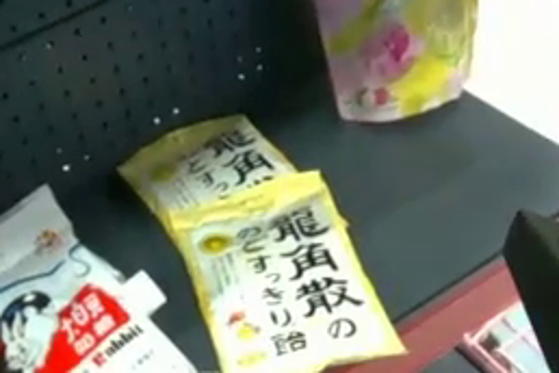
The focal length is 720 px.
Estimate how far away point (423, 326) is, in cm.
53.9
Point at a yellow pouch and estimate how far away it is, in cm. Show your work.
Pixel: (297, 319)
Edges: (203, 310), (355, 259)
Span in pixels = sqrt((355 - 203)^2 + (310 - 259)^2) = 160 px
True span ≈ 12.2 cm
Depth = focal length * true span / span in pixels = 720 * 12.2 / 160 = 54.9 cm
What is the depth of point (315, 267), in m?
0.545
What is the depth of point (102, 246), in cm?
62.6
